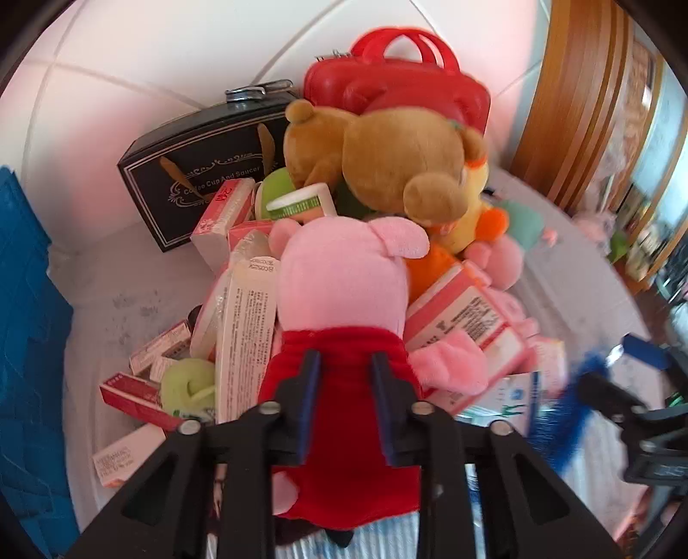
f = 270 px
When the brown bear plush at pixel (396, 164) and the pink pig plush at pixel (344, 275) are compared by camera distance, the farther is the brown bear plush.
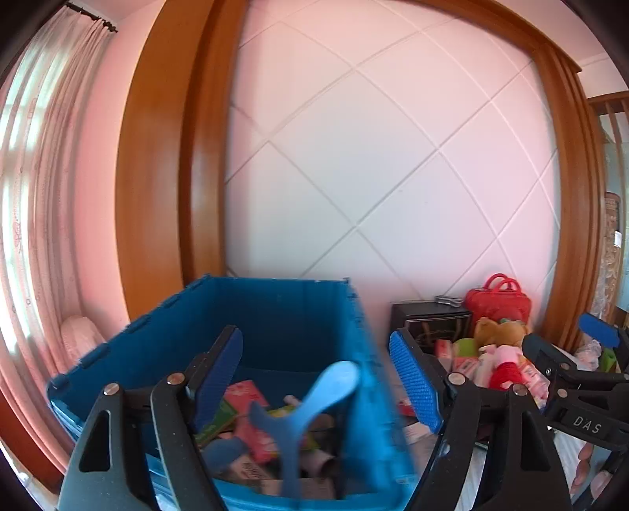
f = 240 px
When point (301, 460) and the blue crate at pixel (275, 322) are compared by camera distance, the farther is the blue crate at pixel (275, 322).
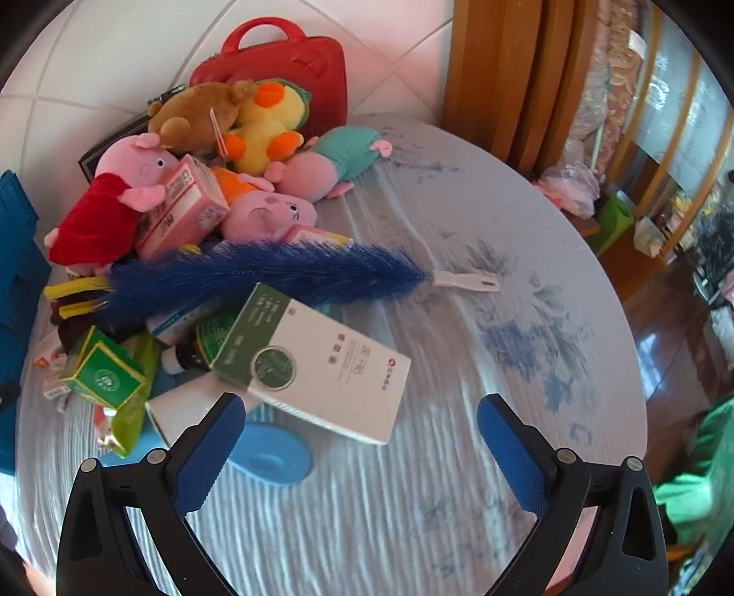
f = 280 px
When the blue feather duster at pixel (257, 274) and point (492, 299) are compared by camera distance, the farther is point (492, 299).
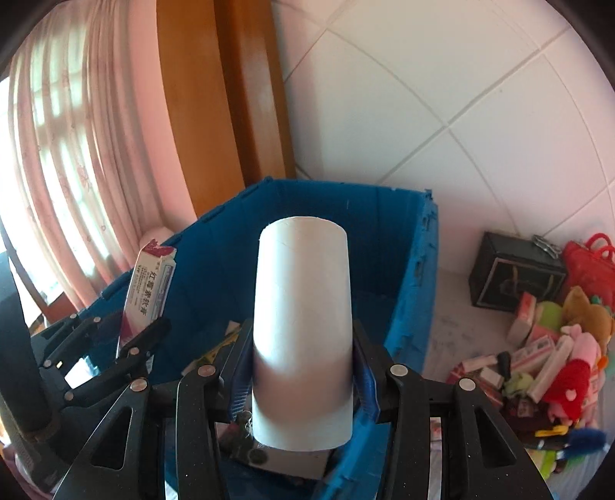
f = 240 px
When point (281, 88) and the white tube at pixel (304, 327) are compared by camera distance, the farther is point (281, 88).
